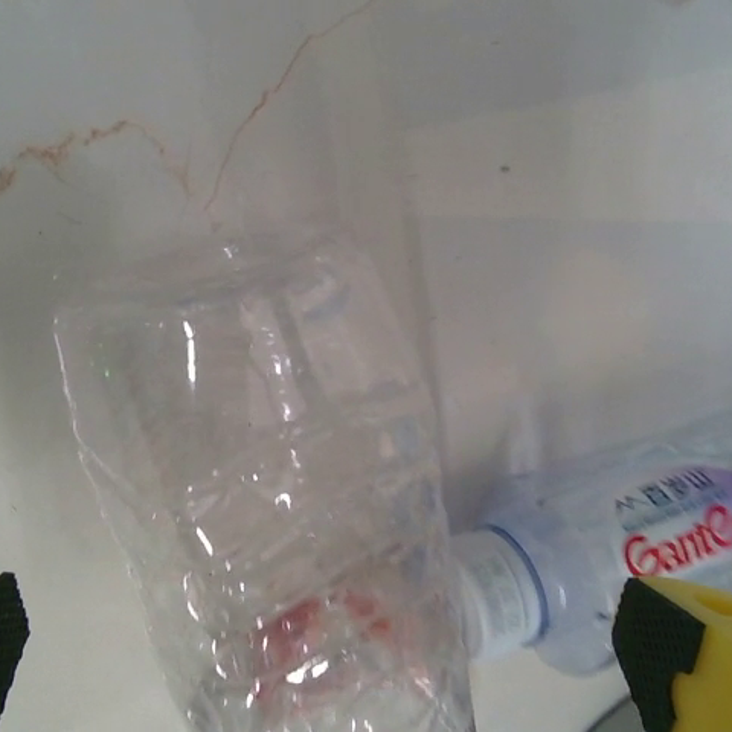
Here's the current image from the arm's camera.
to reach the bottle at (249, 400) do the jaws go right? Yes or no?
No
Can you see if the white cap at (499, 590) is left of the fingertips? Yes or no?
No
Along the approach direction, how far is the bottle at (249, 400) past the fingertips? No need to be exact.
It's 0.07 m.
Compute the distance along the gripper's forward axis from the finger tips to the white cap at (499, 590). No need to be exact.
Roughly 0.04 m ahead of the tips.
